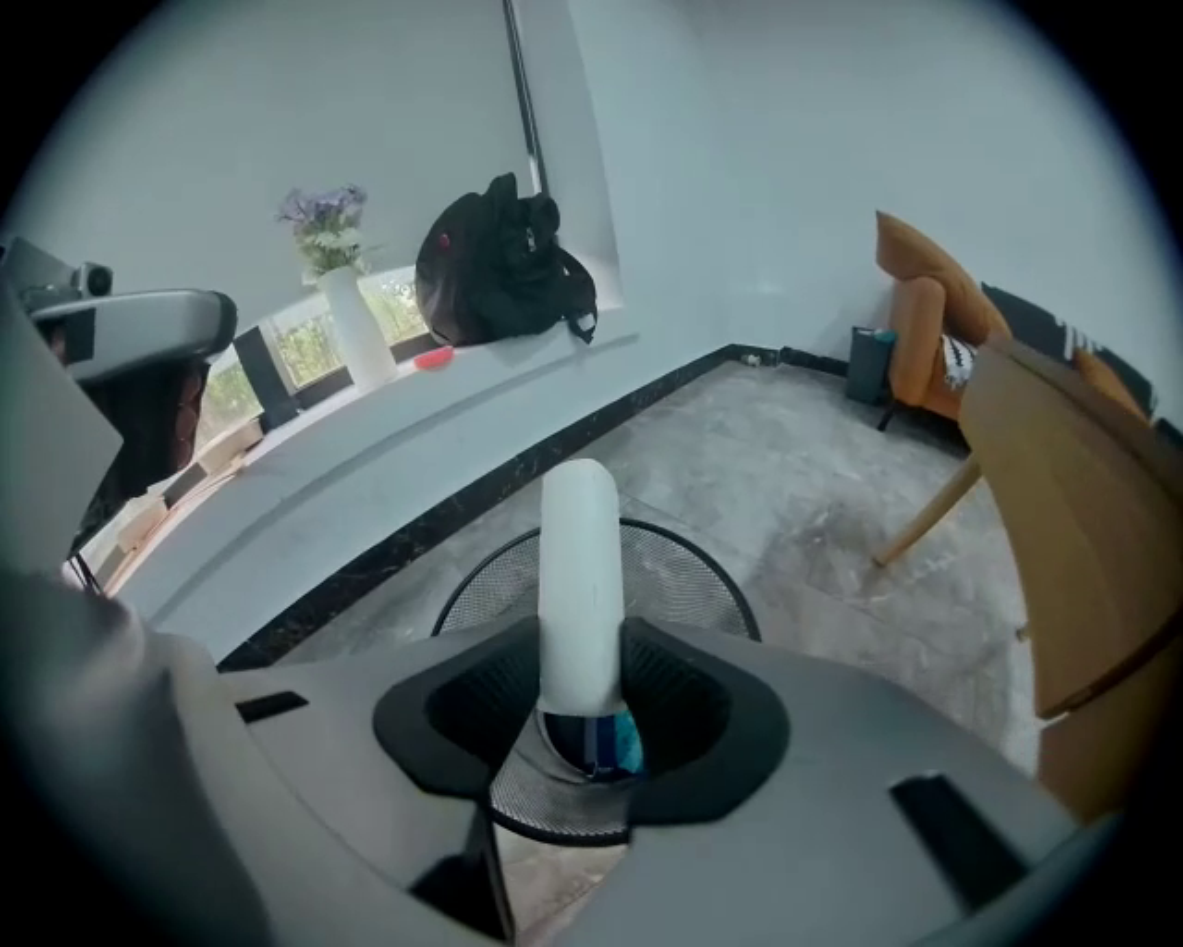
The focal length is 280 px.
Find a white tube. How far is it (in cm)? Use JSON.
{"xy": [581, 583], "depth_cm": 10.9}
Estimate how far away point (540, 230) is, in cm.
42.8
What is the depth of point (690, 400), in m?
1.052
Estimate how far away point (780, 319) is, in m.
1.159
